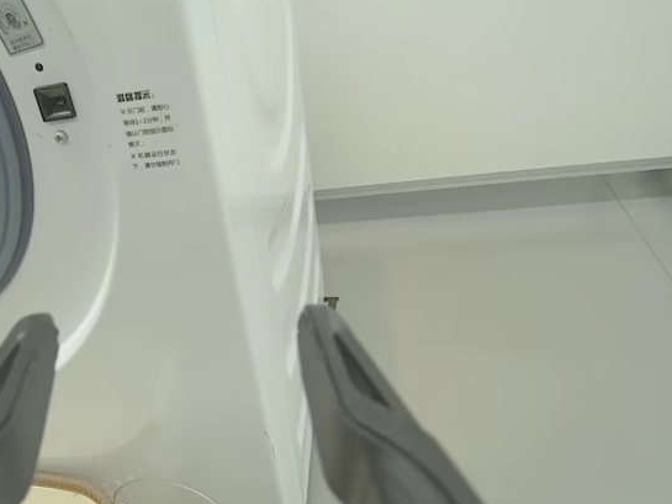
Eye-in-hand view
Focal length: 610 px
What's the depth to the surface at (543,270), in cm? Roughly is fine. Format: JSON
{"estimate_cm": 96}

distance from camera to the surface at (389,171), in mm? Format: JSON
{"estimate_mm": 1048}

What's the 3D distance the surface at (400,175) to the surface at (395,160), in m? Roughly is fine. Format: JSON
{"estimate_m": 0.03}

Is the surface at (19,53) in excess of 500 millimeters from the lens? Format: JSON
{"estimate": false}

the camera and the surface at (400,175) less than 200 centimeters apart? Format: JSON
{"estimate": true}

